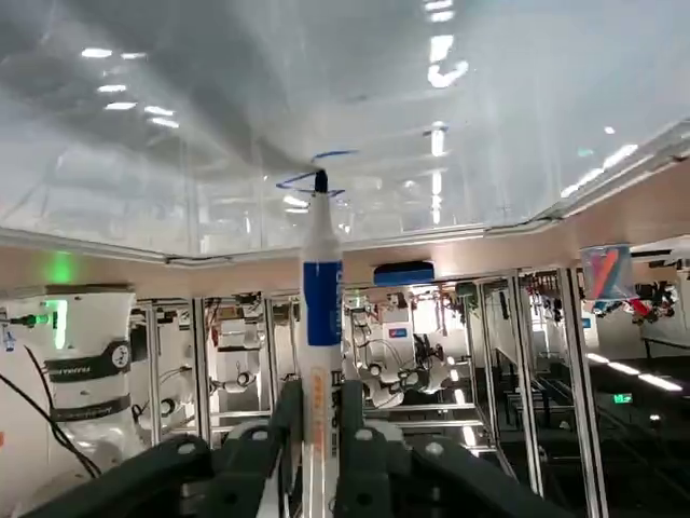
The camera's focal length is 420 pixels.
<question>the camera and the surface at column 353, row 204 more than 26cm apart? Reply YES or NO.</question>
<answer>NO.</answer>
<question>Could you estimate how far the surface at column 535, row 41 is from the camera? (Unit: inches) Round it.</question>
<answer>It's 3in away.</answer>
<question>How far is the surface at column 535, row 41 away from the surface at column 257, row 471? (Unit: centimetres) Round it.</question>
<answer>It comes to 10cm.</answer>
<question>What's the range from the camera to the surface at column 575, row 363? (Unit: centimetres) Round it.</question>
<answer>Around 116cm.</answer>
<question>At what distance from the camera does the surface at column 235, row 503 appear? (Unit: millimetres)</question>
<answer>Somewhere near 77mm.</answer>
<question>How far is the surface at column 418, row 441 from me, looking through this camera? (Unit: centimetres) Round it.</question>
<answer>It's roughly 11cm from the lens.</answer>
